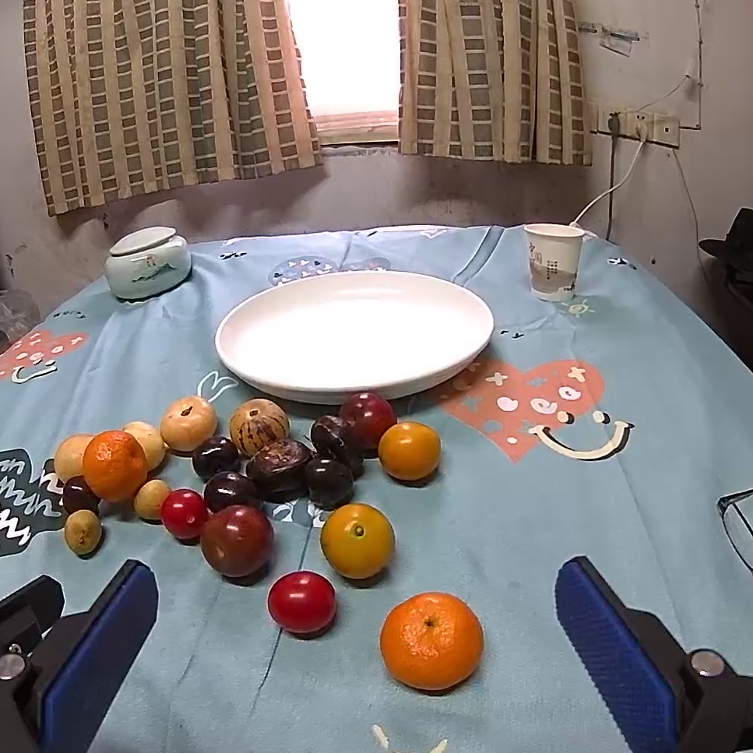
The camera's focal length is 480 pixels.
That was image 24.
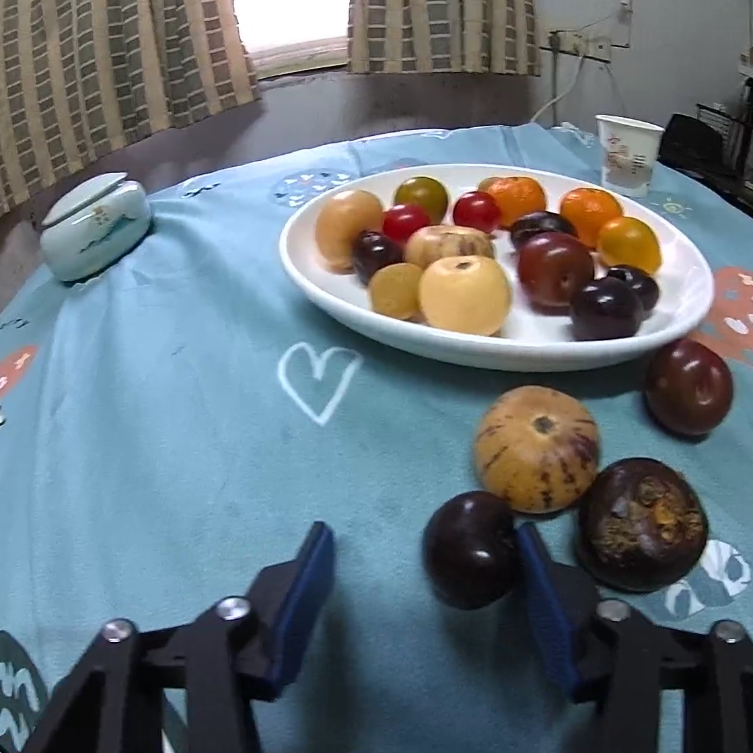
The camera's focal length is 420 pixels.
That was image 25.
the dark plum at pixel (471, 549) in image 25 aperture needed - 2.7 cm
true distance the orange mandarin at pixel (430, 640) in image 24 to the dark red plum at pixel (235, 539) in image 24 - 11.2 cm
